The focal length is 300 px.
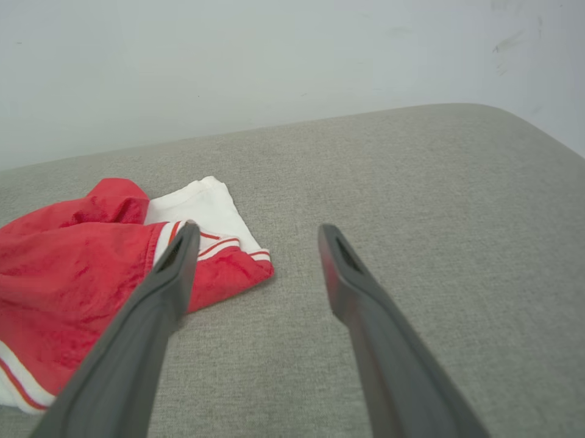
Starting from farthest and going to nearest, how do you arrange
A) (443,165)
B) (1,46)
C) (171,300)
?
(1,46) > (443,165) > (171,300)

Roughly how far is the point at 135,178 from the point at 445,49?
1.833ft

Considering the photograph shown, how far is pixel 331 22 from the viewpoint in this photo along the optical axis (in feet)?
1.62

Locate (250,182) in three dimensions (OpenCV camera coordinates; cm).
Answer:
(-4.4, -3.8, 30.9)

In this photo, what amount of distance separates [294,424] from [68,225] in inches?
8.39

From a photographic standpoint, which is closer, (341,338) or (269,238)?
(341,338)

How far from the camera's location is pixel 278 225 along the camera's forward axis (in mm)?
259

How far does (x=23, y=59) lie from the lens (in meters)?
0.46

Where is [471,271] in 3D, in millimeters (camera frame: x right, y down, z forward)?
(125, 36, 223)

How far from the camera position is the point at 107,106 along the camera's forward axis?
0.53 meters

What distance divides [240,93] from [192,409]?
1.696 ft

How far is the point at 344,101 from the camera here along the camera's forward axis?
0.58 meters

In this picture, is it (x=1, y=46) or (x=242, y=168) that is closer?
(x=242, y=168)

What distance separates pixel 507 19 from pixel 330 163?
0.47 metres

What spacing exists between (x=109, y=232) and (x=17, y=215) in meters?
0.21

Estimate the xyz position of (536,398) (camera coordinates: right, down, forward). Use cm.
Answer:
(12.9, 9.5, 16.6)

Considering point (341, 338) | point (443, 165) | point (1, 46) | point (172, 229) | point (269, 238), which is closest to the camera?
point (341, 338)

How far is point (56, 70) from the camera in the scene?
1.565 feet

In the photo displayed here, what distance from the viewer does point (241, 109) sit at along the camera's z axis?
565 mm

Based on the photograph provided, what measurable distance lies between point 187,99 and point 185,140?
16.5 centimetres

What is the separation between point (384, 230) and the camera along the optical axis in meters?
0.25

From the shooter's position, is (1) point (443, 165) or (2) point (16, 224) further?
(1) point (443, 165)

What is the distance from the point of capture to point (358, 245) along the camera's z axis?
241 millimetres
